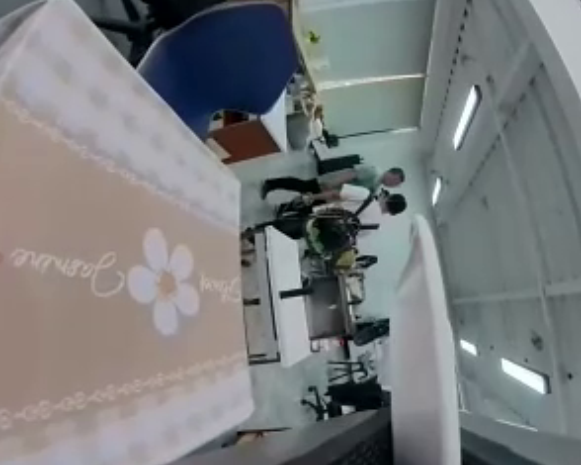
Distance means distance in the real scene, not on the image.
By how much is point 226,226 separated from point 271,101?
65.3cm

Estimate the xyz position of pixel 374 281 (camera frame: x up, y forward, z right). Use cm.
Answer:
(-81.8, 474.2, 135.7)

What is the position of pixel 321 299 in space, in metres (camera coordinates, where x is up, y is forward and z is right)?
(-0.834, 3.669, 0.357)

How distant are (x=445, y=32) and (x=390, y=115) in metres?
1.781

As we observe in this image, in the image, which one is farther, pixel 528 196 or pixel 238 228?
pixel 528 196

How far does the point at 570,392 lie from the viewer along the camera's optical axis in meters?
1.629

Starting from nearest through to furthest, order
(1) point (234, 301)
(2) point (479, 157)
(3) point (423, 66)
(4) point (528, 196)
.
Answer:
(1) point (234, 301) → (4) point (528, 196) → (2) point (479, 157) → (3) point (423, 66)

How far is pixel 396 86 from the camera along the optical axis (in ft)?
14.919

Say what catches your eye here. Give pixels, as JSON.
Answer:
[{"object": "plate", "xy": [421, 353]}, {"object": "table", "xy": [60, 293]}]

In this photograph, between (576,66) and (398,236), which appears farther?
(398,236)

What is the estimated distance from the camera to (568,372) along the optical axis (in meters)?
1.676

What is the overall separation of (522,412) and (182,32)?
4.691 meters

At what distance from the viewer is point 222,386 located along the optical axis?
1.948 ft

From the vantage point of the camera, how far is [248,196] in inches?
124.00

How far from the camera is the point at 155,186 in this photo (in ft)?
1.802

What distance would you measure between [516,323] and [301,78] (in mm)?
4408

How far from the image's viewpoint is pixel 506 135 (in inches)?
99.13

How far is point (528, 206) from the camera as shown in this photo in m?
2.257
